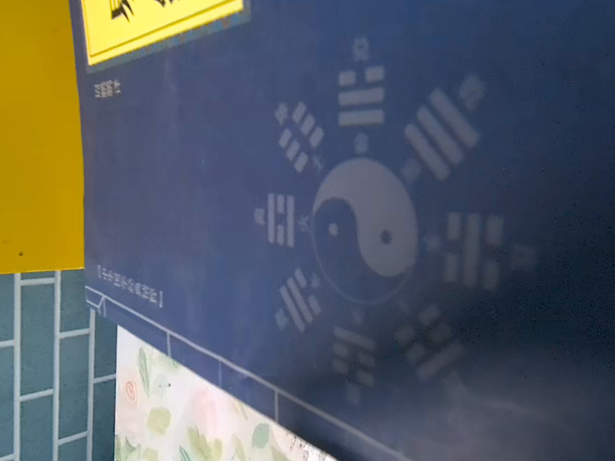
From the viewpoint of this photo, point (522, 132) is 6.3 centimeters away.
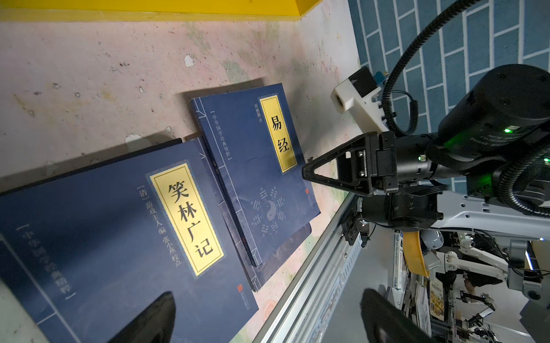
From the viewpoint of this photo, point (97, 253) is 12.9 centimeters away.
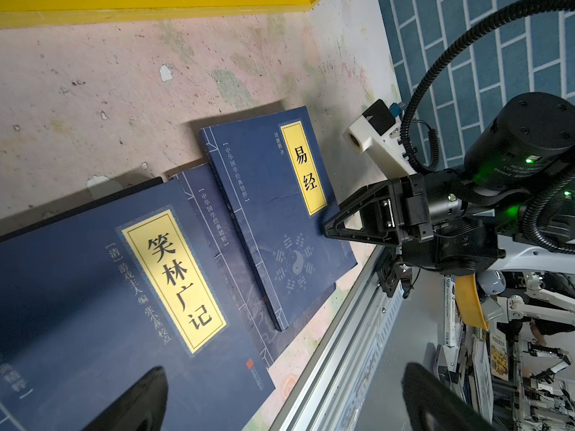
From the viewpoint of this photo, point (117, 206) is 14.3 centimeters away.
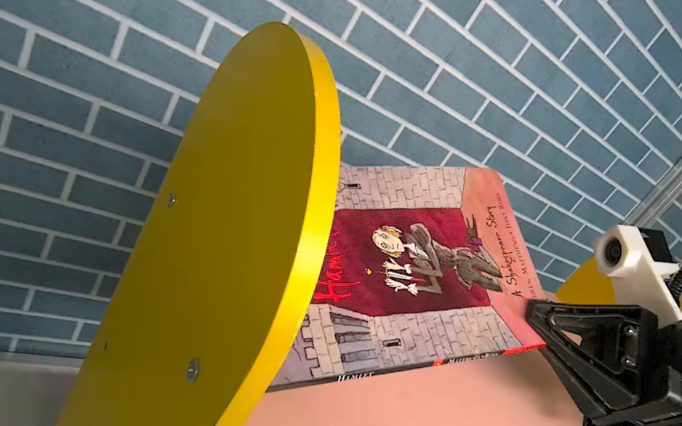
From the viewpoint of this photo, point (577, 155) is 77.1 centimeters away.
